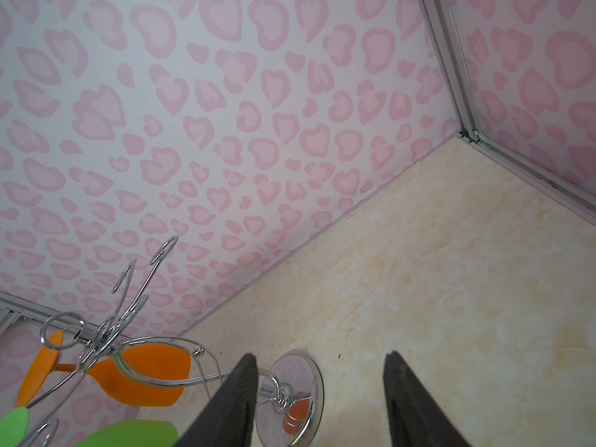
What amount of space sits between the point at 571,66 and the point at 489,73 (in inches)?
6.25

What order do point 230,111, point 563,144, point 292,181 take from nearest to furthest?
point 563,144, point 230,111, point 292,181

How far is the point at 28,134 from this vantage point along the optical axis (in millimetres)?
537

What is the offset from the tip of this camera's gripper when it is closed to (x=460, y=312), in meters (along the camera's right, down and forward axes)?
(0.233, 0.071, 0.254)

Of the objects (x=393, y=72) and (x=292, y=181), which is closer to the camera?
(x=393, y=72)

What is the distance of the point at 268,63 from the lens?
1.587 ft

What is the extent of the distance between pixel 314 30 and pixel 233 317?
676 millimetres

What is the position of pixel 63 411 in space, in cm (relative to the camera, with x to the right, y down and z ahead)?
(-63.3, 48.0, 73.1)

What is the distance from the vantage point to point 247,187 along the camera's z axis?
62.7 centimetres

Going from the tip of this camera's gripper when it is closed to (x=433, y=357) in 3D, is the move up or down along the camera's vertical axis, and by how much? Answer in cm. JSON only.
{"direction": "down", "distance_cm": 12.8}

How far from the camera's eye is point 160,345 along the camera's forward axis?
0.407m

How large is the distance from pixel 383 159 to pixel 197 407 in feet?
2.359

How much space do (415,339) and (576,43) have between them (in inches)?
15.94

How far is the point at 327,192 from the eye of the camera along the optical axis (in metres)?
0.647

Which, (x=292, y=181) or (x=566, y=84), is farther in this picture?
(x=292, y=181)

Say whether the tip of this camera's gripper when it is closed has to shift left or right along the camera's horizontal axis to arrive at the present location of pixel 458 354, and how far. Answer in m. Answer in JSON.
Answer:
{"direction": "right", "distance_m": 0.213}

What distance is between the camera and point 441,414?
2.46 inches

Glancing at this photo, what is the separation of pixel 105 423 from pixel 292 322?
683mm

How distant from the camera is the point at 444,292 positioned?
37.7 centimetres

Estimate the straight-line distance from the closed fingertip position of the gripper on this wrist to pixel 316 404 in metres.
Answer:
0.388

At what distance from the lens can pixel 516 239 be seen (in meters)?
0.349

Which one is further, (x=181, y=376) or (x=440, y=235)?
(x=440, y=235)

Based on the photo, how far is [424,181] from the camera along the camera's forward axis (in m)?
0.532

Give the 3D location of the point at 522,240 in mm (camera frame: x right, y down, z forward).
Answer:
(333, 24, 343)

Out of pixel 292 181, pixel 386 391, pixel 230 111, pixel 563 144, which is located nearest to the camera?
pixel 386 391

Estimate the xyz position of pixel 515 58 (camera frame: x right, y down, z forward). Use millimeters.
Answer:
(333, -236, 356)

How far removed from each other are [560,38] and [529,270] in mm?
274
